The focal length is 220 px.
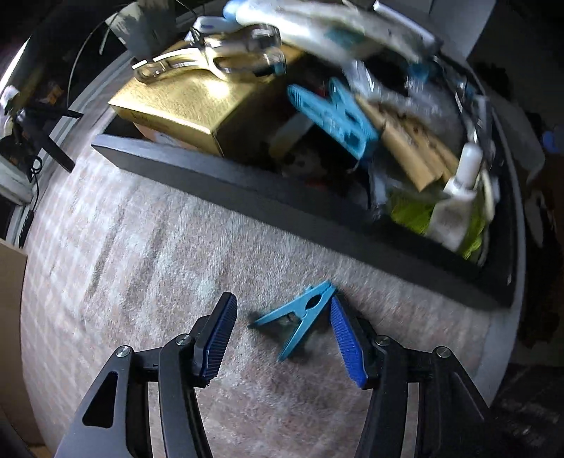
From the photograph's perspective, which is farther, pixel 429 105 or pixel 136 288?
pixel 136 288

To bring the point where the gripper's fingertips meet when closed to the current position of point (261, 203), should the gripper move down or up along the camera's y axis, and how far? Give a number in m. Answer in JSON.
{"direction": "up", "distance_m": 0.053}

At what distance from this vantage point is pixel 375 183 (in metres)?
0.087

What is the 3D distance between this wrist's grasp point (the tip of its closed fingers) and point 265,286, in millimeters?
12

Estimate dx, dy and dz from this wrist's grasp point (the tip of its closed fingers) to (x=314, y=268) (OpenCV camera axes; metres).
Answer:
(0.019, -0.017, 0.002)

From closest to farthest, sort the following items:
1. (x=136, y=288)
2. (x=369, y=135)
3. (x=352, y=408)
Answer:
(x=369, y=135) < (x=352, y=408) < (x=136, y=288)

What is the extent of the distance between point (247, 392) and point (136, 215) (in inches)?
6.30

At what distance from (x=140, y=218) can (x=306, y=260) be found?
0.445 feet

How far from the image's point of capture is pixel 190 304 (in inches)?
5.12

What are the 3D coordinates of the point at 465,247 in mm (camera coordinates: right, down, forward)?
(98, 5, 86)

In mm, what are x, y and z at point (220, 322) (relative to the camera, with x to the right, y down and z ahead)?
(-28, 37, 88)

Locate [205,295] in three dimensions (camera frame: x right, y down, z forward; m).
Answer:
(-0.051, 0.037, 0.131)

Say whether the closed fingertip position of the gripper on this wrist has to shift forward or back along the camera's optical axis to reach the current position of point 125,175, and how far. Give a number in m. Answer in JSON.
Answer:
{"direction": "forward", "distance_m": 0.033}

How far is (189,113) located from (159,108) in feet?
0.083

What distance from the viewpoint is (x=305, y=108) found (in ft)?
0.304

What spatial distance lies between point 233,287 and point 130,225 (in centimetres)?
10.7

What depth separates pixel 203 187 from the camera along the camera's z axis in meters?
0.124

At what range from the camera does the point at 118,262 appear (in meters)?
0.140

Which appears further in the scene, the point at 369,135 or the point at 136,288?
the point at 136,288

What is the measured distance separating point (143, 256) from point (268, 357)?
0.382 ft

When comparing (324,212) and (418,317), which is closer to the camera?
(324,212)

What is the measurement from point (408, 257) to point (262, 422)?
13.7 cm

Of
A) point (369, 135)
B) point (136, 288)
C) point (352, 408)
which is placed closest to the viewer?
point (369, 135)

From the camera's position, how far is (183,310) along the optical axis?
12.9 centimetres

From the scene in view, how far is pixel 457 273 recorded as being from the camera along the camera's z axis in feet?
0.272

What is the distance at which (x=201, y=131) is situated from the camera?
86 millimetres

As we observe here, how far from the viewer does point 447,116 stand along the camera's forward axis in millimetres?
82
